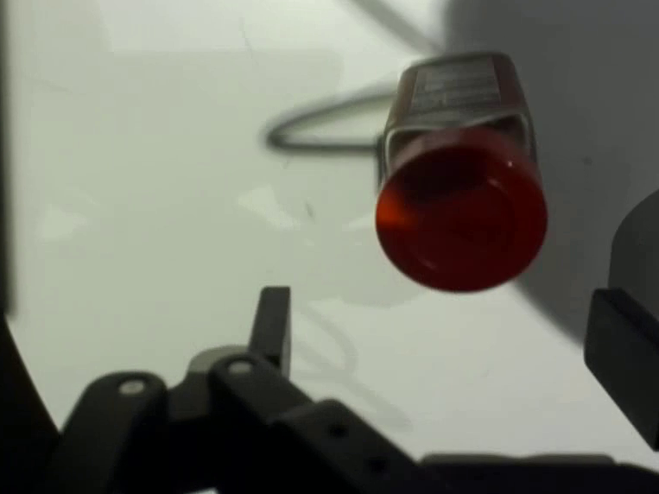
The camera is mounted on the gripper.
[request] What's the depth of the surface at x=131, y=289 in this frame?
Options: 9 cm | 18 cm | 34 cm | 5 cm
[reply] 34 cm
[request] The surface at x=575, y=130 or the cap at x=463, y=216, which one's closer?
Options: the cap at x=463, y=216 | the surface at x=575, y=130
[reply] the cap at x=463, y=216
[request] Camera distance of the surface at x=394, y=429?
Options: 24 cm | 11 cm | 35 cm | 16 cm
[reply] 35 cm
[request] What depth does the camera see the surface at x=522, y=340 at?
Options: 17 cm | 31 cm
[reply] 31 cm
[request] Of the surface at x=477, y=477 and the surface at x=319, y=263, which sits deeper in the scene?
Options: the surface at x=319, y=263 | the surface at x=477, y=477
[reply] the surface at x=319, y=263
